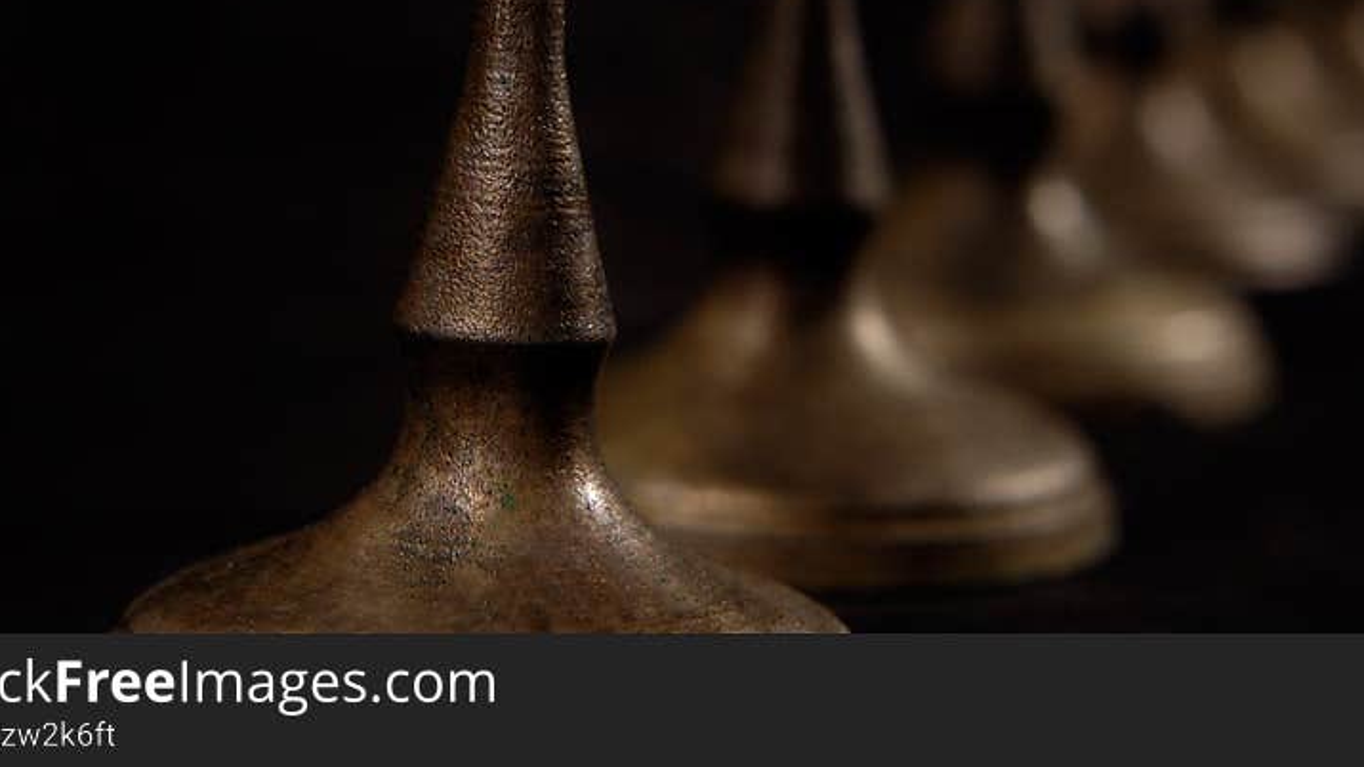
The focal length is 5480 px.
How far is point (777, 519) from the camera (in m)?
0.391
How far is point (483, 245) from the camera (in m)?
0.335
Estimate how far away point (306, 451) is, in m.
0.427
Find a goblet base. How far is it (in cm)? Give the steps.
Position in the image: (477, 531)
Edge pixels: (128, 611), (826, 611)
Apparent size = 826 - 128 = 698 px
Actual size ~ 4.3 cm
Depth = focal length * actual size / apparent size = 5480 * 4.3 / 698 = 33.8 cm
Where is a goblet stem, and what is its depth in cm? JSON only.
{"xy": [516, 105], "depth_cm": 33.5}
